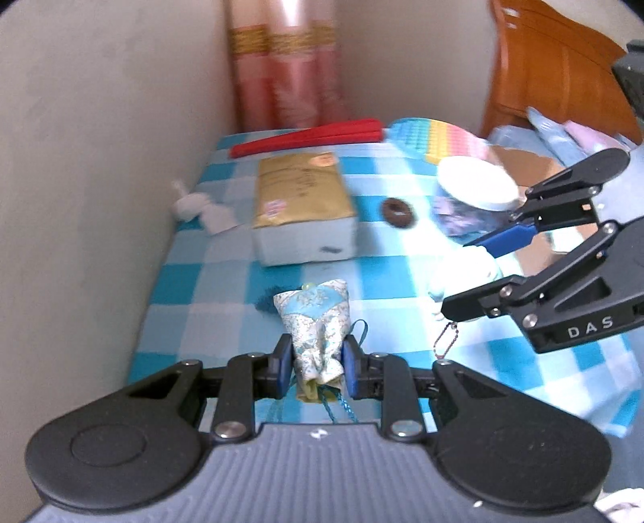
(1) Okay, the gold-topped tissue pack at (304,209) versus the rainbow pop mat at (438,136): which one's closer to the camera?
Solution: The gold-topped tissue pack sits closer.
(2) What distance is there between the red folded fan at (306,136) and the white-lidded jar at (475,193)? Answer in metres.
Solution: My estimate is 0.32 m.
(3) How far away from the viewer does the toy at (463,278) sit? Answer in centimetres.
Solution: Estimated at 16 cm.
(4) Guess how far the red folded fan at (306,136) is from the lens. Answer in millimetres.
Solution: The red folded fan at (306,136) sits about 493 mm away.
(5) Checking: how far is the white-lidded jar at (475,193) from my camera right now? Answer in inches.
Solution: About 11 in from the camera.
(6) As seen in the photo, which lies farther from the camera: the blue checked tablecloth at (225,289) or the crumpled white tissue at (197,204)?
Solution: The crumpled white tissue sits farther back.
